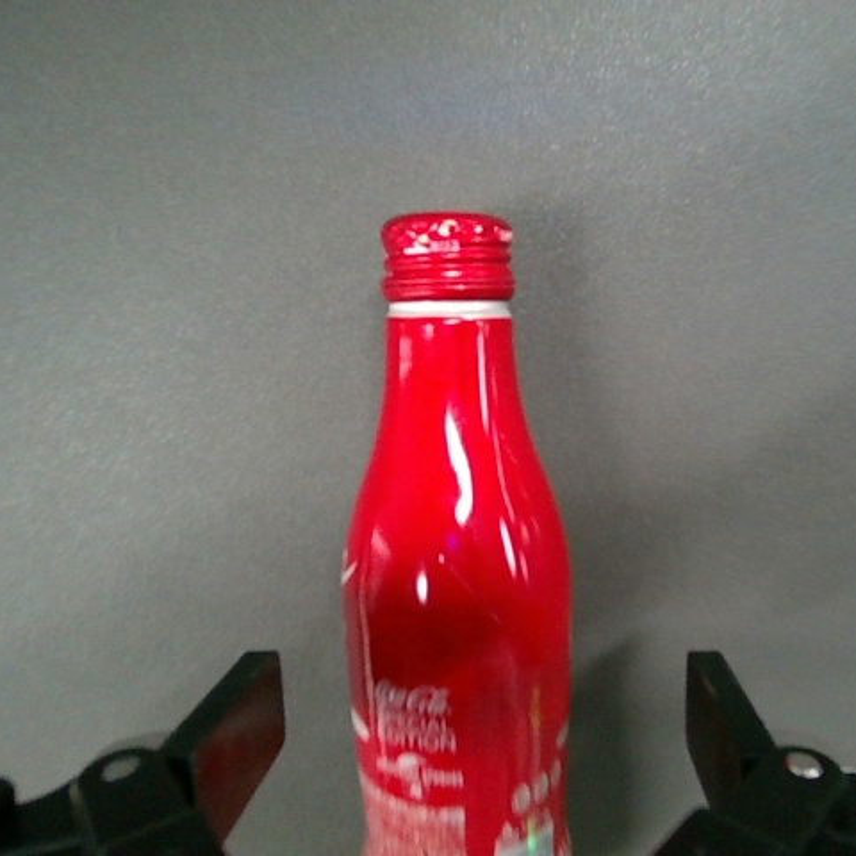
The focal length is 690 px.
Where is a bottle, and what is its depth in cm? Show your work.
Pixel: (453, 575)
Edges: (350, 534), (562, 534)
Span in the image = 562 - 350 = 212 px
Real span: about 4.5 cm
Depth = focal length * real span / span in the image = 690 * 4.5 / 212 = 14.6 cm
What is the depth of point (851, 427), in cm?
17.7
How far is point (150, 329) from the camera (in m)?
0.17
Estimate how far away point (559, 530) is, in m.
0.15
